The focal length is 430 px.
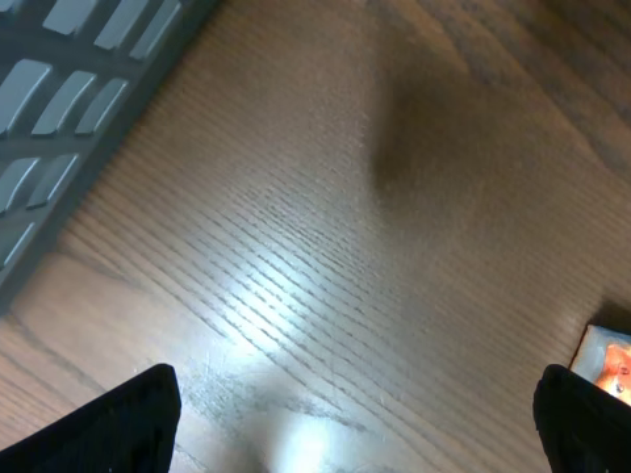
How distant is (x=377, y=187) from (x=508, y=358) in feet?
0.370

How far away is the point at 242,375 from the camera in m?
0.239

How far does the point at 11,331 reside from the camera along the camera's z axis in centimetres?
25.5

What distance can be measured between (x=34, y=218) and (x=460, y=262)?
7.77 inches

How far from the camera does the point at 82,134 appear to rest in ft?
0.579

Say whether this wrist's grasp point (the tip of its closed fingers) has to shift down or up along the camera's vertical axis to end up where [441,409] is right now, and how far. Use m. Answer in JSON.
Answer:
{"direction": "down", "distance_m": 0.060}

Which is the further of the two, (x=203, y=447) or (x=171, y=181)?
(x=203, y=447)

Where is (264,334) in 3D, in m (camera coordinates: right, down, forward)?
(-0.027, 0.053, 0.232)

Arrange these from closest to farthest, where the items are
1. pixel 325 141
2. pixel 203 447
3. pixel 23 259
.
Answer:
pixel 325 141 → pixel 23 259 → pixel 203 447

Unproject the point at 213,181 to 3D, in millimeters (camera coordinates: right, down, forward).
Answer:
(-51, -28, 222)

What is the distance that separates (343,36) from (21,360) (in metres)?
0.251

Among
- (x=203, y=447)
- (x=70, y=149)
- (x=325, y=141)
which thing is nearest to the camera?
(x=70, y=149)

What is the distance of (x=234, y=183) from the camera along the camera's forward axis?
8.67 inches

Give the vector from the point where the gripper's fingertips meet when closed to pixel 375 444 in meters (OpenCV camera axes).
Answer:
(0.026, 0.082, 0.140)

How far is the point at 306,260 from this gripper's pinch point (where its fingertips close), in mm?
129

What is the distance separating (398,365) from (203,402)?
11.2 centimetres

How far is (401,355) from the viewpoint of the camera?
22.3cm

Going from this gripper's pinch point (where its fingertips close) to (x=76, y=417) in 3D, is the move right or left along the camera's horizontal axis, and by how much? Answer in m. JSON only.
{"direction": "left", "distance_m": 0.046}

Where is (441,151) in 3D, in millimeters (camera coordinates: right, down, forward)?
(61, -41, 202)

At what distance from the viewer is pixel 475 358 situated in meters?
0.218

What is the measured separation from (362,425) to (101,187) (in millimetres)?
188

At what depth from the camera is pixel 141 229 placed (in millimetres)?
232

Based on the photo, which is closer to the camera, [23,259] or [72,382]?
[23,259]

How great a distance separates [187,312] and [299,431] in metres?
0.091

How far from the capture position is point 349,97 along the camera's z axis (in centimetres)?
20.5

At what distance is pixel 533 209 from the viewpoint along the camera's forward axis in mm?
201

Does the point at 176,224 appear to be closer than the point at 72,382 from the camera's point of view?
Yes
